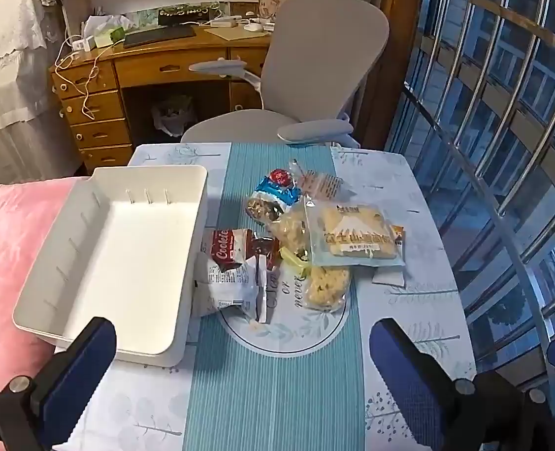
Subtracting the depth of the spot at (398, 239) from that of the spot at (276, 114) gives 63.9 cm.
Subtracting the depth of the spot at (355, 129) from that of the spot at (164, 134) gives 50.7 cm.
Subtracting the depth of the spot at (205, 206) from that of the spot at (234, 100) gives 75.9 cm.
The camera depth at the spot at (98, 59) is 98.1 cm.
The Euclidean distance from the spot at (276, 114) to the spot at (234, 100) measures 23.2 cm.
The spot at (205, 206) lies at a distance from the spot at (355, 129) of about 86.7 cm.
